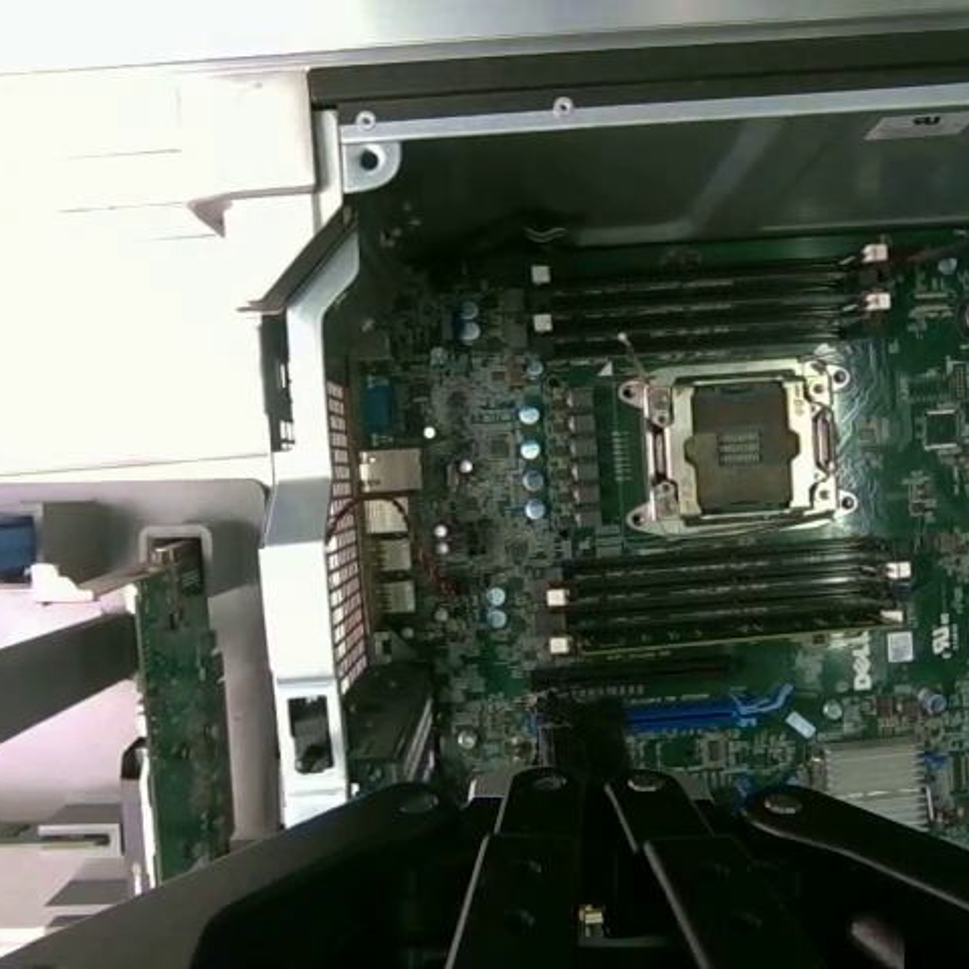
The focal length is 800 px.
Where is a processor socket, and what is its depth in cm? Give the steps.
Location: (741, 435)
Edges: (646, 453), (833, 441)
Size in pixels = √((833 - 646)² + (453 - 441)²) = 187 px
True size ≈ 8.3 cm
Depth = focal length · true size / size in pixels = 800 · 8.3 / 187 = 35.5 cm
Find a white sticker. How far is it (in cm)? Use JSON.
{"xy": [937, 122], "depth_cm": 23.9}
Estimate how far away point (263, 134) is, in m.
0.197
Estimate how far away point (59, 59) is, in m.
0.359
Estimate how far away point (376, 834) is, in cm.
9.5
